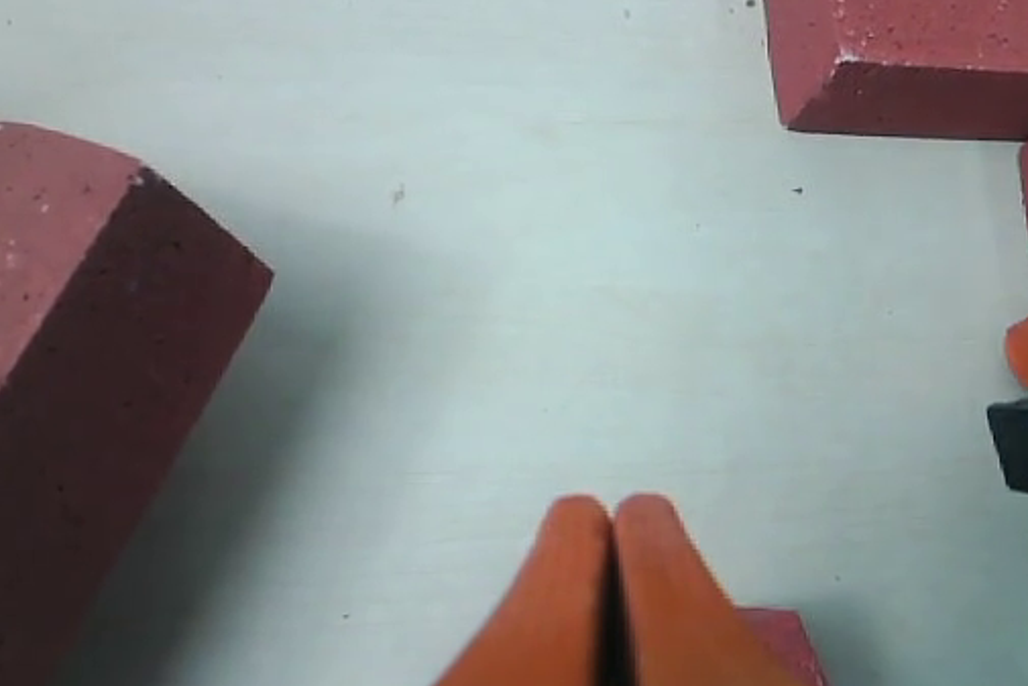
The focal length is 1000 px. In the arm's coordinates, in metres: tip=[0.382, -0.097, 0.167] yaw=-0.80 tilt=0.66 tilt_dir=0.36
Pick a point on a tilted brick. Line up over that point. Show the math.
Tilted brick: pixel (53, 393)
Going straight down, the gripper lands at: (419, 561)
Gap right in the image ≈ -0.080 m
Gap up in the image ≈ 0.031 m
Image right, in the arm's axes = (cos(yaw), sin(yaw)) = (cos(-0.80), sin(-0.80)) = (0.697, -0.717)
Image up, in the arm's axes = (-sin(yaw), cos(yaw)) = (0.717, 0.697)
Move = gap right × image right + gap up × image up = -0.080 × (0.697, -0.717) + 0.031 × (0.717, 0.697) = (-0.034, 0.079) m
Target = tip + move = (0.382, -0.097) + (-0.034, 0.079) = (0.348, -0.018) m
Length of the move = √((-0.034)² + 0.079²) = 0.086 m
Lined up to begin with (within 0.02 m)? 0.086 ≥ 0.02, so no
